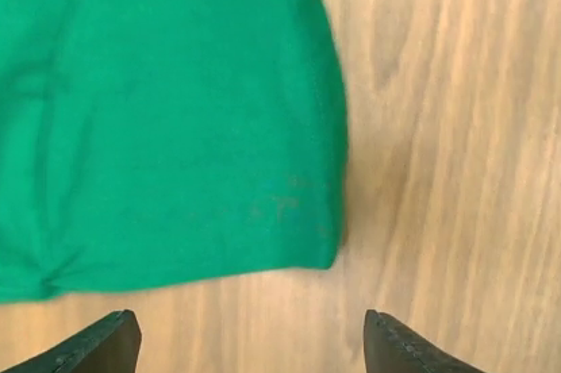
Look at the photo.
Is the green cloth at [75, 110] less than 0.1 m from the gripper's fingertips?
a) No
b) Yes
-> a)
